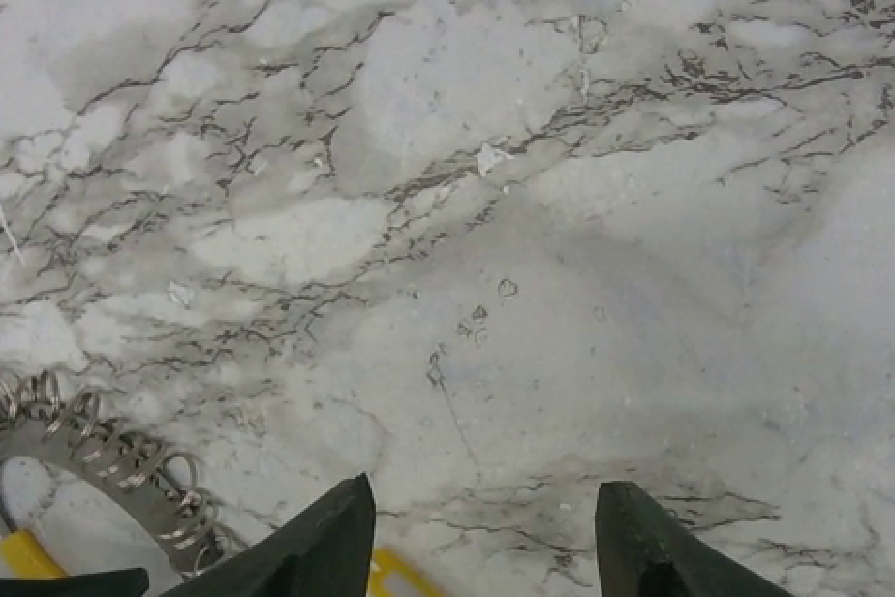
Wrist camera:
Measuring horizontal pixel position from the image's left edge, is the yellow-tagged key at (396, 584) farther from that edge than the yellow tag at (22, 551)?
Yes
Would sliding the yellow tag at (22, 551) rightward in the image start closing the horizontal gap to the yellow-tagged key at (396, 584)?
Yes
